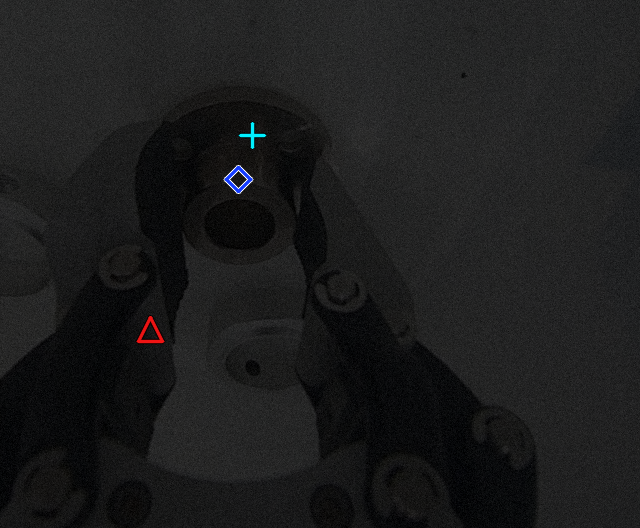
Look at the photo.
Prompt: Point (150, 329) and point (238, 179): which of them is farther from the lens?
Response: Point (238, 179).

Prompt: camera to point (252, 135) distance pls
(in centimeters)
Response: 12.3 centimetres.

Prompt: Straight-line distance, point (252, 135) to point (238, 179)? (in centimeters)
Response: 1.4 centimetres.

